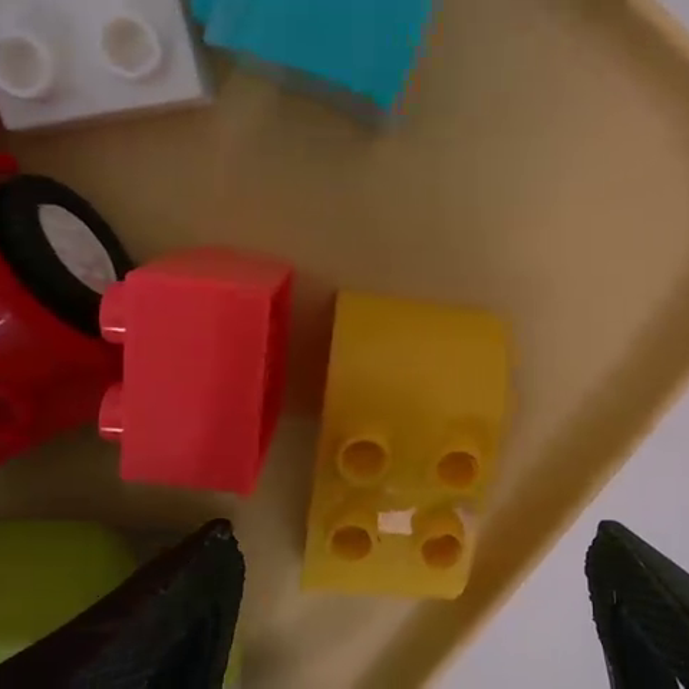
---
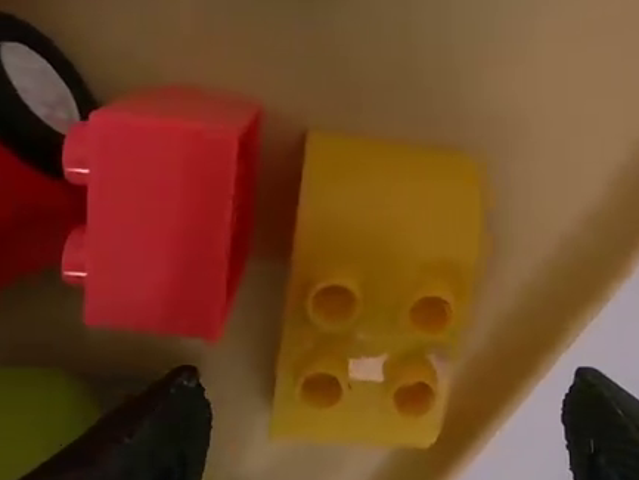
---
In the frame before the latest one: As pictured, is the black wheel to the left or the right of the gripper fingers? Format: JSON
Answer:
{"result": "left"}
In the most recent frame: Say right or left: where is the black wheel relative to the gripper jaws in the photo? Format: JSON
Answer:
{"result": "left"}
